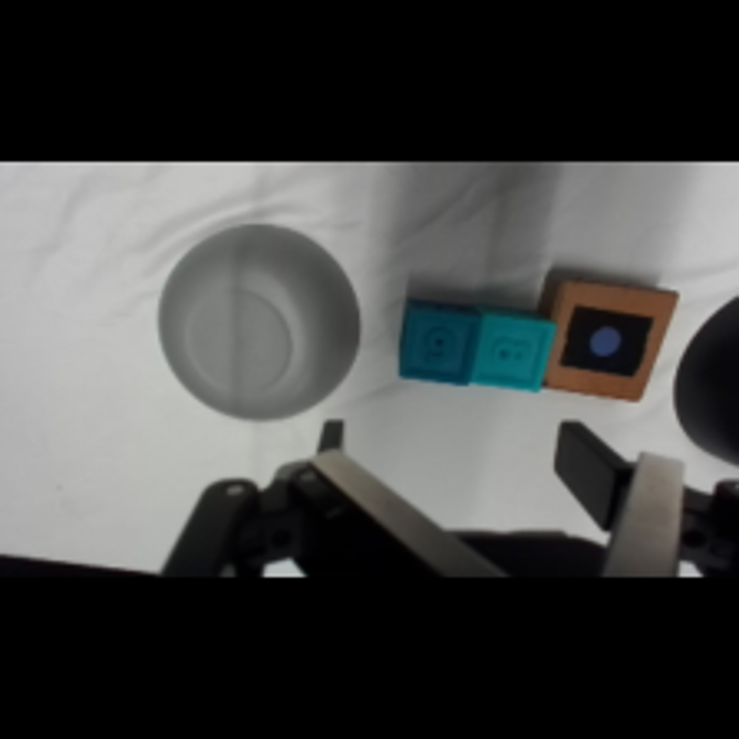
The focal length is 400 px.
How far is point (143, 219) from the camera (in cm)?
34.5
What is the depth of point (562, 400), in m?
0.375
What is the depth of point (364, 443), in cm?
40.0
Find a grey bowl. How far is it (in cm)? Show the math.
Pixel: (258, 321)
Edge pixels: (188, 253), (328, 393)
Size in the image = √((328 − 188)² + (393 − 253)²) = 198 px
Real size ≈ 15.8 cm
Depth = focal length × real size ÷ size in the image = 400 × 15.8 ÷ 198 = 31.9 cm
